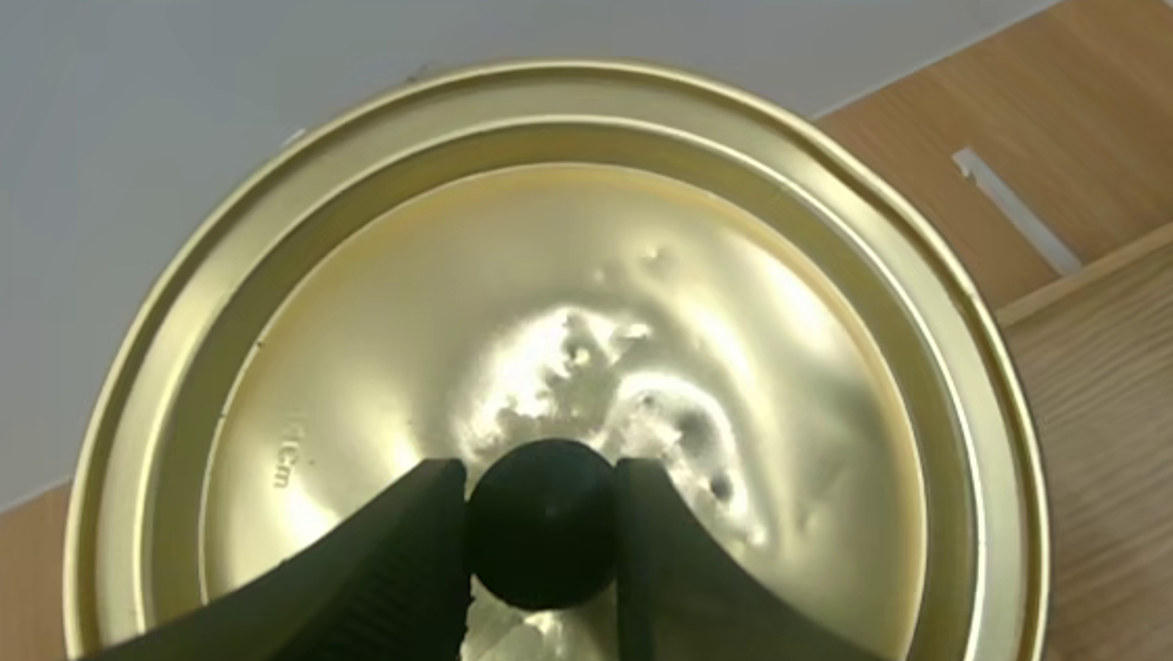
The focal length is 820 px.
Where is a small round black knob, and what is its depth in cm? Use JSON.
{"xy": [540, 509], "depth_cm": 12.0}
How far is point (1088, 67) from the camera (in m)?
0.439
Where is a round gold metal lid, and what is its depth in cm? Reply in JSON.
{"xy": [619, 258], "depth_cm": 15.9}
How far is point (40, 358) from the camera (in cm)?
33.1
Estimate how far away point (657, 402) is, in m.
0.152
